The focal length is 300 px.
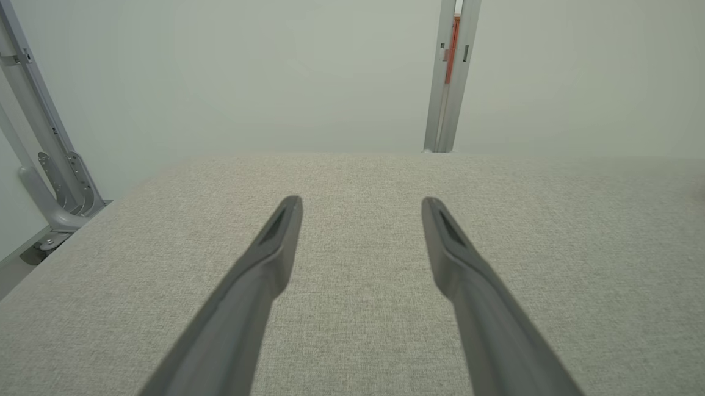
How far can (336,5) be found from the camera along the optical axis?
2.062ft

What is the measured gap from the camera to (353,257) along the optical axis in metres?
0.275

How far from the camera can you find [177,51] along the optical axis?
679 mm

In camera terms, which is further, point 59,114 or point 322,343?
point 59,114

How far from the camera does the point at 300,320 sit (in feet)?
0.742

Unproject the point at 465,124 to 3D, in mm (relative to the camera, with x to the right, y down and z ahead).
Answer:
(290, -191, 760)

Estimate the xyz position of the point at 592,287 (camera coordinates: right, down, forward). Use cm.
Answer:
(20.1, 7.5, 24.5)

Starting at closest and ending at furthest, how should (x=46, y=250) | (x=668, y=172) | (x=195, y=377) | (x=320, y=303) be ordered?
(x=195, y=377), (x=320, y=303), (x=668, y=172), (x=46, y=250)

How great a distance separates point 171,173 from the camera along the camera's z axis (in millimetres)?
440

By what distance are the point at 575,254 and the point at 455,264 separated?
0.883 feet

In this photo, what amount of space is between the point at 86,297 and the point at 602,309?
0.423m

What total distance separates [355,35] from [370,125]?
0.701 ft

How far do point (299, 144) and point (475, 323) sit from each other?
2.518 ft

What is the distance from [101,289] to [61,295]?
36 mm

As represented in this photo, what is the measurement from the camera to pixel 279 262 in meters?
0.080

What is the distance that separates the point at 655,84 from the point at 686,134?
20.3cm

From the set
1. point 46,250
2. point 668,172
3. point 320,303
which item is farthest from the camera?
point 46,250

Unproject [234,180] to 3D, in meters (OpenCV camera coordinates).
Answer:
(-0.161, -0.025, 0.405)

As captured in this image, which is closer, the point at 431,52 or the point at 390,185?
the point at 390,185

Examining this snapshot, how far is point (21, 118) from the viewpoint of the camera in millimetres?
714

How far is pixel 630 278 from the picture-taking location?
0.253 metres

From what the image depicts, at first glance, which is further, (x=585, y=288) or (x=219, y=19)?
(x=219, y=19)

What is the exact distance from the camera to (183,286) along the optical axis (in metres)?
0.253
